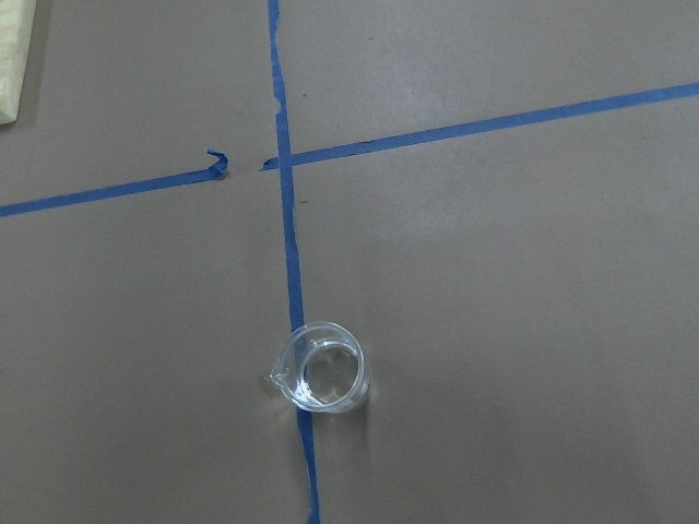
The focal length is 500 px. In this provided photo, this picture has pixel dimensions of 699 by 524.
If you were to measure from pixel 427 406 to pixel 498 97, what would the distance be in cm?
23.8

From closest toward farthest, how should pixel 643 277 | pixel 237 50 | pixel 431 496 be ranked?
pixel 431 496 → pixel 643 277 → pixel 237 50

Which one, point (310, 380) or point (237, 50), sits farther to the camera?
point (237, 50)

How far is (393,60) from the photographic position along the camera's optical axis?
1.357 feet

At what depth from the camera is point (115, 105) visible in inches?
17.17

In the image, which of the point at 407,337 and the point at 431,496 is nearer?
the point at 431,496

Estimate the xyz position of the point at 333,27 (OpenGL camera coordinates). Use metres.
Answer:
(-0.015, 0.199, -0.432)

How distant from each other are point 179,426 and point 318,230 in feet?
0.54

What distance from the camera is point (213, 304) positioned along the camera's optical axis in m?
0.37

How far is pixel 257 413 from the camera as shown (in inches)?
13.30

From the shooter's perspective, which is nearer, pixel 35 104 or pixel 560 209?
pixel 560 209

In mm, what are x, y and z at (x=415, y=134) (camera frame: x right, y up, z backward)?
(50, 97, -389)

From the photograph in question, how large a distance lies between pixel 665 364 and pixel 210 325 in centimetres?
30.2

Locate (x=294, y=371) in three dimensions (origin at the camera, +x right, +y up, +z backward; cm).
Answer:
(-3.8, -7.6, -34.3)

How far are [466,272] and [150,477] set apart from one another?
25.3cm

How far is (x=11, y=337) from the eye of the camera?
379mm

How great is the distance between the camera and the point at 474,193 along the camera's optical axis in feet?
1.21

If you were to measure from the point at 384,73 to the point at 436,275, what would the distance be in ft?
0.58

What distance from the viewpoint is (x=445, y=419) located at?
0.32 metres

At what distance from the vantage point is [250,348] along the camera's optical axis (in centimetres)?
35.2

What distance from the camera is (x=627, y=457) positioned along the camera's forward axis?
30.2 cm

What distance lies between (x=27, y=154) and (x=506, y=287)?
40.8 cm

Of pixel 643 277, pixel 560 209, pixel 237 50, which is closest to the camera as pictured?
pixel 643 277
